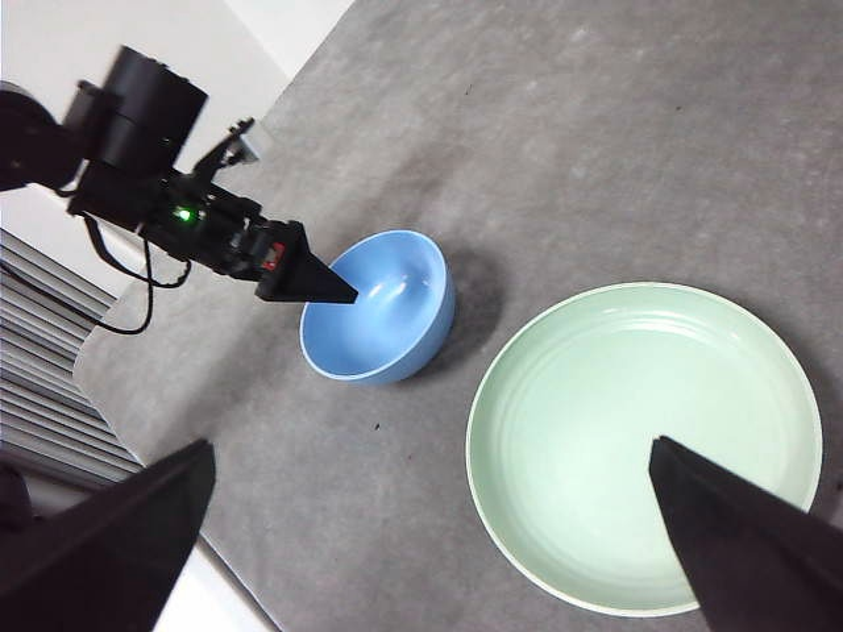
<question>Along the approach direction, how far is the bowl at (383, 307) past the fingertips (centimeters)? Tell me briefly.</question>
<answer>About 38.5 centimetres.</answer>
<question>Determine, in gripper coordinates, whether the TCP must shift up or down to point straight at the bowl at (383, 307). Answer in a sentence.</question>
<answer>Move the gripper down.</answer>
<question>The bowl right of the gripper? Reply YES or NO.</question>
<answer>NO.</answer>
